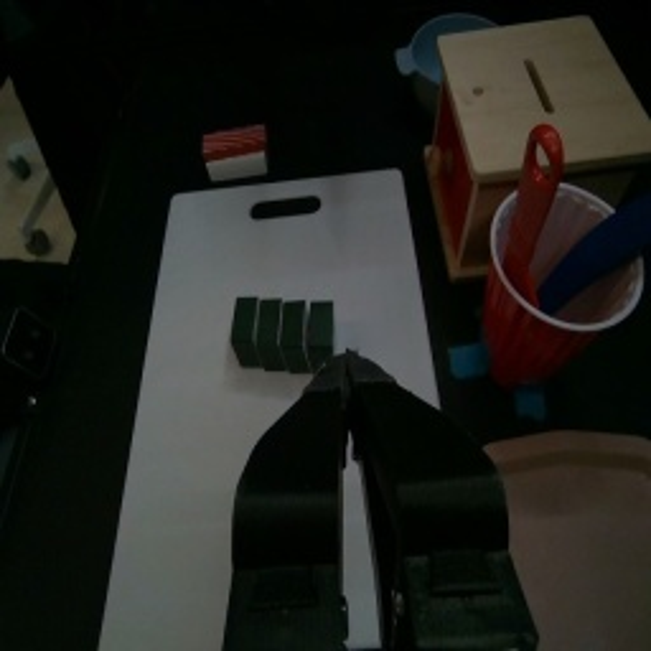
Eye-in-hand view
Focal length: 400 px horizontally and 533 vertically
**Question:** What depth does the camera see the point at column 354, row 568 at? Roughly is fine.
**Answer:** I'd estimate 31 cm.

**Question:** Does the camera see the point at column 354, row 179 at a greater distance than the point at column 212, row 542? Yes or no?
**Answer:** Yes.

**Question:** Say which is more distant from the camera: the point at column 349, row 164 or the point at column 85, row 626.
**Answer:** The point at column 349, row 164 sits farther back.

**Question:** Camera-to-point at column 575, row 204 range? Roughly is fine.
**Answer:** The point at column 575, row 204 sits about 30 cm away.

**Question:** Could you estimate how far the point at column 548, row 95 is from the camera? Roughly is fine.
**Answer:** Somewhere near 35 cm.

